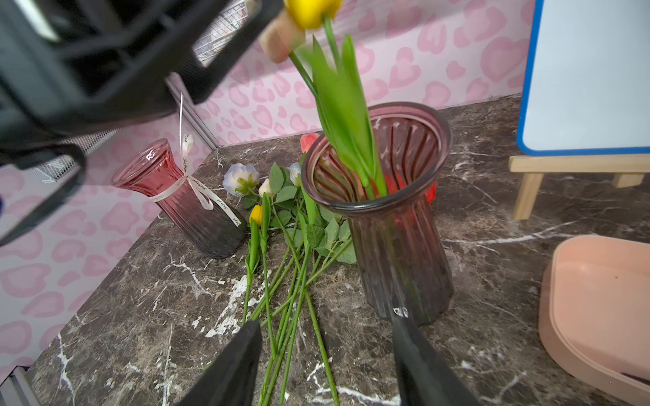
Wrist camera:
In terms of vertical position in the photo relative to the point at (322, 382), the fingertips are further up.
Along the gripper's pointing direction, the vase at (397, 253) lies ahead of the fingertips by 3.4 inches.
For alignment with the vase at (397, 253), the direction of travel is right.
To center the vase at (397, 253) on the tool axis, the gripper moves 2.3 inches right and 1.1 inches down.
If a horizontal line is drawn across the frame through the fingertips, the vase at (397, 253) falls above it.
